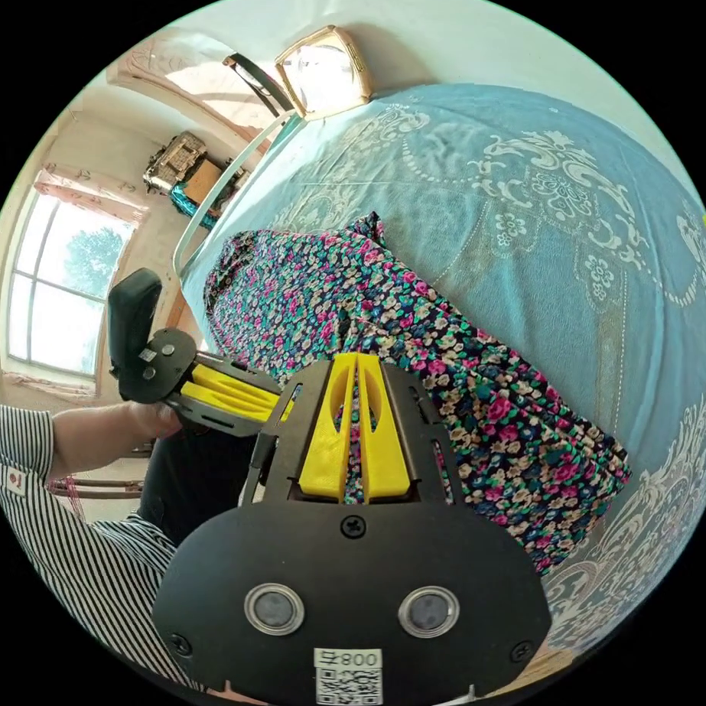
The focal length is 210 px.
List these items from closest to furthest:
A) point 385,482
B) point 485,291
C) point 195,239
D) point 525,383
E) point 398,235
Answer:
1. point 385,482
2. point 525,383
3. point 485,291
4. point 398,235
5. point 195,239

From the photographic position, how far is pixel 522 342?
15.3 centimetres

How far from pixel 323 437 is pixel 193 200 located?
2427 millimetres

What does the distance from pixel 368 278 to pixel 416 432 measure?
21.2 centimetres

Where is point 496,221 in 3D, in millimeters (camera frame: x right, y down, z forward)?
(159, -149, 182)

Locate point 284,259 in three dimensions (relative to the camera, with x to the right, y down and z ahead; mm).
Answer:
(-114, -155, 328)

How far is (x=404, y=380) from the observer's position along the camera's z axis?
0.320ft

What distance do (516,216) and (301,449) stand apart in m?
0.294

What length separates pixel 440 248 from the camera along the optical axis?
213 mm

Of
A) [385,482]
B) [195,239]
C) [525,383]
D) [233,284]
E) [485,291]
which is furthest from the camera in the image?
[195,239]

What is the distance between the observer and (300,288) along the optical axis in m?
0.297

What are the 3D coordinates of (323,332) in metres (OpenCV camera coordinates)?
(-0.035, -0.025, 0.259)

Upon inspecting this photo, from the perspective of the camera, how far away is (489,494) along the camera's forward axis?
0.411ft

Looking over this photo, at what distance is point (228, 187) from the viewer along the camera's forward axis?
1.389 meters

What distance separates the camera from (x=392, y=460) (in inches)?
2.55

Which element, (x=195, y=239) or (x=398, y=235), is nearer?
(x=398, y=235)

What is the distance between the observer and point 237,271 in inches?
15.91

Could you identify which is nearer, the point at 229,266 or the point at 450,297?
the point at 450,297

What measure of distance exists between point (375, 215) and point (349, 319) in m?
0.148

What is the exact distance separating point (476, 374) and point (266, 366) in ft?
0.874

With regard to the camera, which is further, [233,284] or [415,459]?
[233,284]

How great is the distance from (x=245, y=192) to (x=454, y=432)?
2.999ft

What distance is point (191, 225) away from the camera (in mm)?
592
